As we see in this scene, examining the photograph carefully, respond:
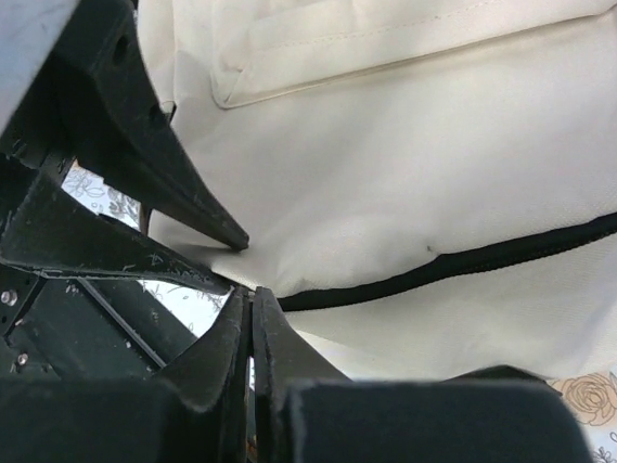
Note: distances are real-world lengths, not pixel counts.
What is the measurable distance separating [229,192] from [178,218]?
0.09 m

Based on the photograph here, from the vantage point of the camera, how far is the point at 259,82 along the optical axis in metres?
0.29

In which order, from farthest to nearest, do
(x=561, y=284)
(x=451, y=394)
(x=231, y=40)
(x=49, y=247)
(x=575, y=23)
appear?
1. (x=231, y=40)
2. (x=575, y=23)
3. (x=561, y=284)
4. (x=49, y=247)
5. (x=451, y=394)

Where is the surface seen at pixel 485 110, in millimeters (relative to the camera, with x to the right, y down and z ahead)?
(90, -62, 254)

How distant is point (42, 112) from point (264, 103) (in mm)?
193

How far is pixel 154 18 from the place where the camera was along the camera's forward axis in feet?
1.04

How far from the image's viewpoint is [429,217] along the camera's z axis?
238 millimetres

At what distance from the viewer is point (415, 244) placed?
0.760 ft

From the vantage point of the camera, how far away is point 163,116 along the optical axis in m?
0.14

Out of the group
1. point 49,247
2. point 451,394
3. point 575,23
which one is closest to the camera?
point 451,394

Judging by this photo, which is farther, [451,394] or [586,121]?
[586,121]

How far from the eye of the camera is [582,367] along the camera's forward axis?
9.18 inches

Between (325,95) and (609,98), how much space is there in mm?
142

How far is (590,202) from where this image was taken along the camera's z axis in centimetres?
22.8

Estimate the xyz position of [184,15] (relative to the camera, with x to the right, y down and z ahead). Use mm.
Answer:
(-84, -146, 312)

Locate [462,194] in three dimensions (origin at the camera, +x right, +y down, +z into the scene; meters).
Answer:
(0.075, -0.018, 0.242)

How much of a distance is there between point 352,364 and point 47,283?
0.914 feet

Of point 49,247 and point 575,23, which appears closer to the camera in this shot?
point 49,247

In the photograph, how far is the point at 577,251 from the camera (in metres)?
0.23

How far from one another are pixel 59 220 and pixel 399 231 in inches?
6.32

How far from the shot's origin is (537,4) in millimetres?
247

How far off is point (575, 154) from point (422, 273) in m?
0.09

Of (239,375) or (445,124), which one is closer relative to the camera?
(239,375)
